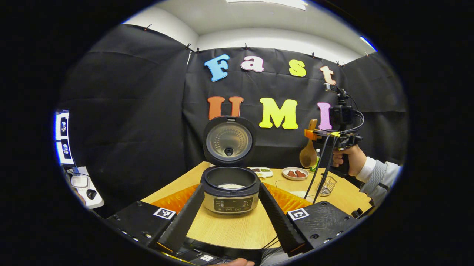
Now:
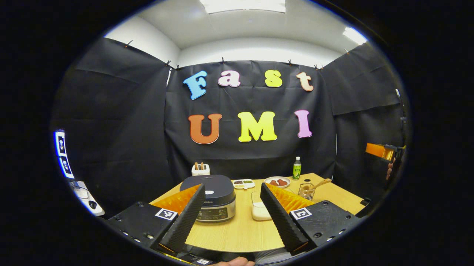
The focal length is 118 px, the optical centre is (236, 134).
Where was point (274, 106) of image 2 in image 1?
[297, 95]
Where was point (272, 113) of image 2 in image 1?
[295, 102]
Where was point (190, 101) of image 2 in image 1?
[211, 83]
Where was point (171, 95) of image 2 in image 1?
[191, 76]
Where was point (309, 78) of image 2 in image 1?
[331, 72]
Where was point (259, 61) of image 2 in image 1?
[283, 50]
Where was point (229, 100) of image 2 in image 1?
[252, 85]
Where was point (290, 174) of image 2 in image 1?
[308, 166]
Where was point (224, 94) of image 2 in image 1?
[247, 78]
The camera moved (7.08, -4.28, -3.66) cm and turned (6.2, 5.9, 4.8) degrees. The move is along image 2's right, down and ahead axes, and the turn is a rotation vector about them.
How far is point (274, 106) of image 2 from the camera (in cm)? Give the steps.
Same point in image 1: (297, 95)
Lens distortion: too large to triangulate
Depth ≈ 105.7 cm
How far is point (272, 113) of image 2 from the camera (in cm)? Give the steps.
Same point in image 1: (295, 102)
Lens distortion: too large to triangulate
Depth ≈ 104.9 cm
